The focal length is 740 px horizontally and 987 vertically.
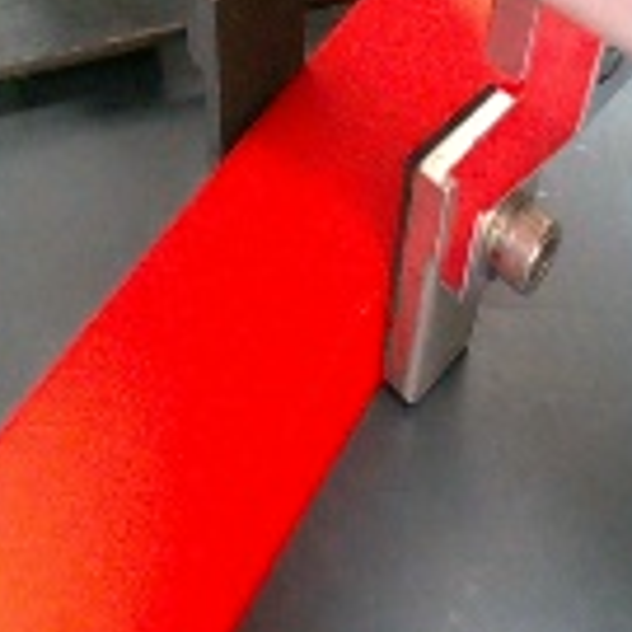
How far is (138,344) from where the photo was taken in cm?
13.4

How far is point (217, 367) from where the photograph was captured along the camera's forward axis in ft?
0.43

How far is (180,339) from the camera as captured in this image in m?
0.14

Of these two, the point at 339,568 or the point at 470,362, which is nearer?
the point at 339,568

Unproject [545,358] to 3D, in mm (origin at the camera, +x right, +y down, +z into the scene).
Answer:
(45, 6, 146)

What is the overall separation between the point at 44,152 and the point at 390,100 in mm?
83

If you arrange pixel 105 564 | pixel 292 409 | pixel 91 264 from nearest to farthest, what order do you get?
pixel 105 564 → pixel 292 409 → pixel 91 264

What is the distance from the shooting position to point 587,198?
0.17 m

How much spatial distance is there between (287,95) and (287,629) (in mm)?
93

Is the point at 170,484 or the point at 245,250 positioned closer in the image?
the point at 170,484

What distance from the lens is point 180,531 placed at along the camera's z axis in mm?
116

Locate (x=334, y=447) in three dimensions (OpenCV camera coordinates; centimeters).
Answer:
(0.3, 1.8, 13.4)

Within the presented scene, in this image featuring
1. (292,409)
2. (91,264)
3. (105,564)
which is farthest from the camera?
(91,264)

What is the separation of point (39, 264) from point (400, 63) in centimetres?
8.9

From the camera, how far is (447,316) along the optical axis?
0.14 meters

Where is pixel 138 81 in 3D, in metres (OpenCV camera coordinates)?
(-0.046, -0.045, 0.191)

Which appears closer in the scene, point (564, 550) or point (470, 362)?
point (564, 550)

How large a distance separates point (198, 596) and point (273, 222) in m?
0.06

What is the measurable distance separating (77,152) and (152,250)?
0.04m

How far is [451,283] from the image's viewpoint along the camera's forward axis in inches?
5.15

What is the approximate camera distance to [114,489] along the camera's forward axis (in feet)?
0.39

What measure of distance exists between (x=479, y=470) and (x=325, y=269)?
0.04 metres

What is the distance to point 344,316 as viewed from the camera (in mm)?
140
